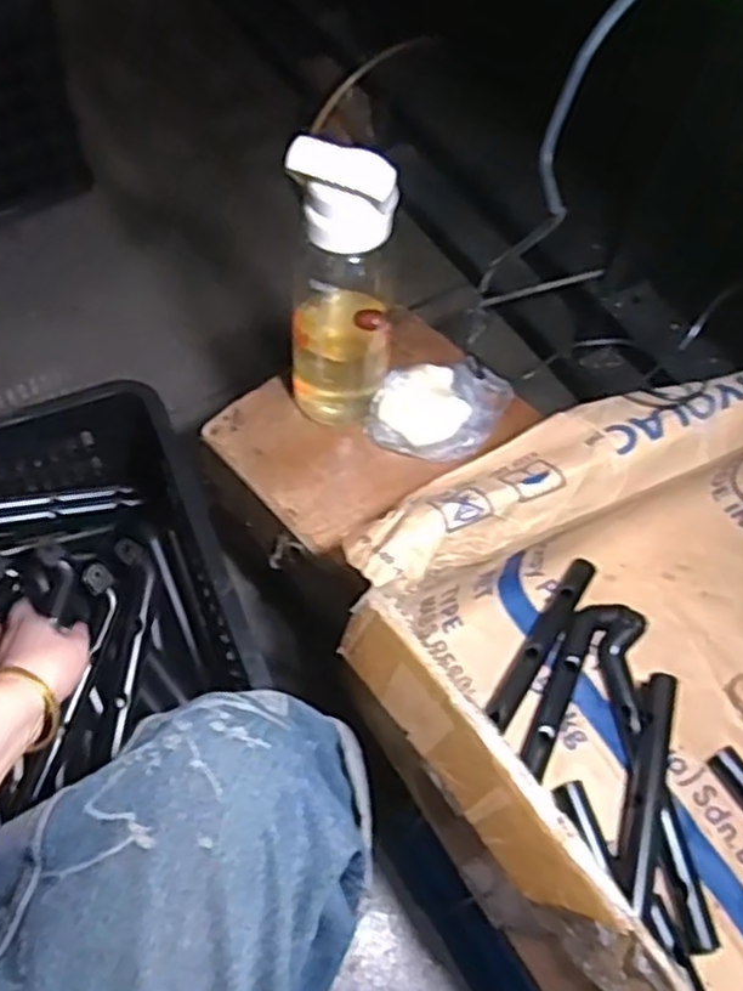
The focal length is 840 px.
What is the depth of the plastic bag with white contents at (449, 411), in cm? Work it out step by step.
Edge pixels: (370, 403), (510, 402)
True size ~ 13.5 cm
Apparent size = sqrt((510 - 370)**2 + (403 - 402)**2) = 140 px
Depth = focal length * true size / apparent size = 840 * 13.5 / 140 = 81.0 cm
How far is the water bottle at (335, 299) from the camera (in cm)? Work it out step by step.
Edge pixels: (340, 144), (349, 425)
True size ~ 24.2 cm
Apparent size = sqrt((349 - 340)**2 + (425 - 144)**2) = 281 px
Depth = focal length * true size / apparent size = 840 * 24.2 / 281 = 72.3 cm
